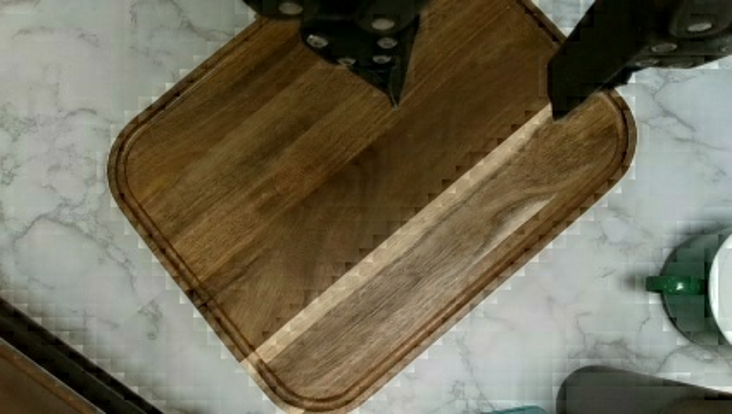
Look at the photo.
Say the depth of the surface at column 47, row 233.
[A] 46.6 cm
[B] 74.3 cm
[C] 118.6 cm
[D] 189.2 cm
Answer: [A] 46.6 cm
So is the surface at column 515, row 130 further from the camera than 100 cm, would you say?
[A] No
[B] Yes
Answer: [A] No
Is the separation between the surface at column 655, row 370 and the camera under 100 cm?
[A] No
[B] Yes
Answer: [B] Yes
